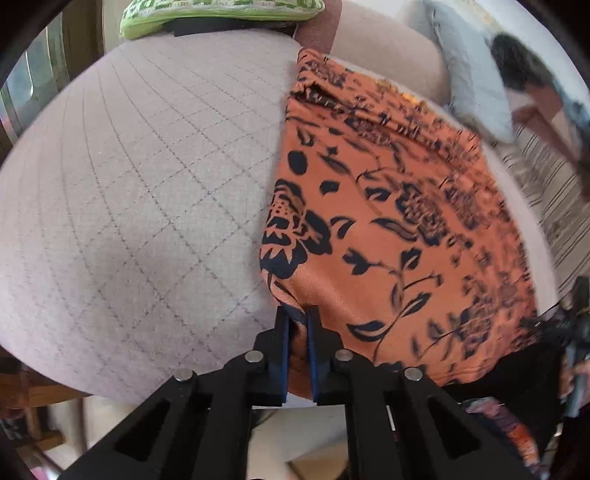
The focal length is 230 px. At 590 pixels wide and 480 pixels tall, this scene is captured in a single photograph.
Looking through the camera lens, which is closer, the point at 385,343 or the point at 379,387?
the point at 379,387

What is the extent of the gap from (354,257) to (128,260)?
150mm

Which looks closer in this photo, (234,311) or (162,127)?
(234,311)

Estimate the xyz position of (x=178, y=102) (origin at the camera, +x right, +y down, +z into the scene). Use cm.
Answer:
(-13.3, -17.5, 19.4)

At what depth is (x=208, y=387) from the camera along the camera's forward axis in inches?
2.49

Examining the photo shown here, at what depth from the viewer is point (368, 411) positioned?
0.051 meters

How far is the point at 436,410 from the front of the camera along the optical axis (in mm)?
50

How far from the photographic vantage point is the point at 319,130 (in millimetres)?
200

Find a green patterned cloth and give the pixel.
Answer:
(221, 14)

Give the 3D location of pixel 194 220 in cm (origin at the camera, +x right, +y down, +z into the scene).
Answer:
(-6.8, -2.2, 14.3)

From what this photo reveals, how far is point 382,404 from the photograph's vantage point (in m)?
0.053

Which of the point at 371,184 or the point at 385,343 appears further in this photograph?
the point at 371,184

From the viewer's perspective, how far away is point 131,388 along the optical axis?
0.092m

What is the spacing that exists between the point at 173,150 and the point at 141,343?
0.511 ft

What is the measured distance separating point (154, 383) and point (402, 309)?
0.547ft

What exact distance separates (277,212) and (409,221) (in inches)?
4.53

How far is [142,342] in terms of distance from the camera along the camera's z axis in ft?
0.351

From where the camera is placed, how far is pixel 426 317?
0.470 feet

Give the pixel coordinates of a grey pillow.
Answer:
(468, 85)
